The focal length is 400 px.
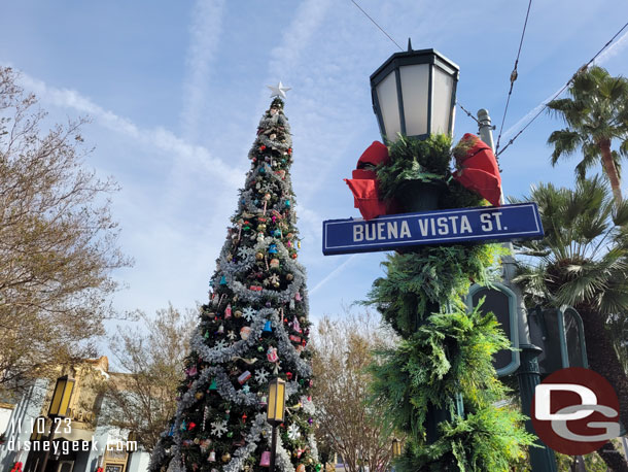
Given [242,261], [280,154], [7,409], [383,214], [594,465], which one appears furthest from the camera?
[7,409]

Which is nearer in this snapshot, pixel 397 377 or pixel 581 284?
pixel 397 377

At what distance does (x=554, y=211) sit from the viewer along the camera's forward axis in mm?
8508

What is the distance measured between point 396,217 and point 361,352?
14235mm

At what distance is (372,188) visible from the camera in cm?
246

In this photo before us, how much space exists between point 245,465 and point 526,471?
7.97 m

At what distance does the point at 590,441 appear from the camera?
255 centimetres

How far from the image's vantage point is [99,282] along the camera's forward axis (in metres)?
11.4

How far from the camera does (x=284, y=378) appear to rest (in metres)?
7.00

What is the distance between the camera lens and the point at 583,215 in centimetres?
841

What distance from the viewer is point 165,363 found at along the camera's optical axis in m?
17.1

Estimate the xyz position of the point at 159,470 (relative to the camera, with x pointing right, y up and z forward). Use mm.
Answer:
(-2646, -4000, 6770)

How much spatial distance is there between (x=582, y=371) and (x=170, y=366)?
16759 millimetres

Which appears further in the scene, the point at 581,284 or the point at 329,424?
the point at 329,424

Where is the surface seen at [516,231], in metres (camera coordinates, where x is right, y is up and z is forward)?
(1.10, 0.03, 2.16)

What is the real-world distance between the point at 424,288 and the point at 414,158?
80 cm

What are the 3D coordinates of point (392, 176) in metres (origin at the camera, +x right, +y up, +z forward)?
(0.49, 0.37, 2.47)

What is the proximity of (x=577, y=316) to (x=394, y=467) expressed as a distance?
1.76 meters

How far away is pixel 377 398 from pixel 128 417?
18455mm

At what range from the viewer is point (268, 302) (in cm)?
757

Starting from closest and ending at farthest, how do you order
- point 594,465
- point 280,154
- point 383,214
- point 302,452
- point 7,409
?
point 383,214
point 302,452
point 280,154
point 594,465
point 7,409

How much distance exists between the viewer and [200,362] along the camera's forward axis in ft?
23.8

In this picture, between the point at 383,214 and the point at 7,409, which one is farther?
the point at 7,409
